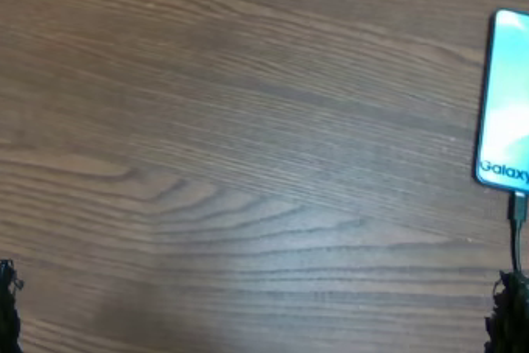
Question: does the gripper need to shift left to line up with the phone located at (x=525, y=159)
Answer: no

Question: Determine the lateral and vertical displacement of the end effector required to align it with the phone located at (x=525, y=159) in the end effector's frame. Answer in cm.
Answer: right by 21.0 cm, down by 12.7 cm

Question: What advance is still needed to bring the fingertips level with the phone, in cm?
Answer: 27.8 cm

